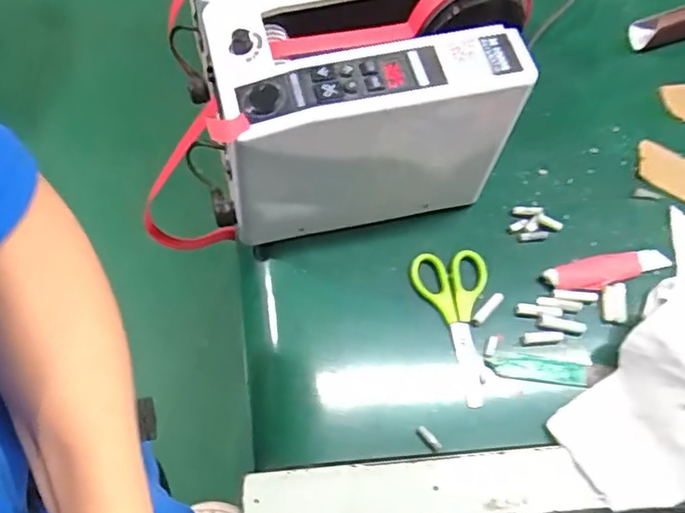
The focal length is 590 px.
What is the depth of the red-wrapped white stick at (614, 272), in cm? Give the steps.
Edges: (545, 284), (667, 257)
True size ≈ 10.3 cm
Size in pixels = √((667 − 545)² + (284 − 257)²) = 125 px
Depth = focal length × true size ÷ size in pixels = 590 × 10.3 ÷ 125 = 48.6 cm
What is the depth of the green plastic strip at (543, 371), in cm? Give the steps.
Edges: (484, 362), (588, 375)
True size ≈ 8.2 cm
Size in pixels = √((588 − 484)² + (375 − 362)²) = 105 px
Depth = focal length × true size ÷ size in pixels = 590 × 8.2 ÷ 105 = 46.1 cm
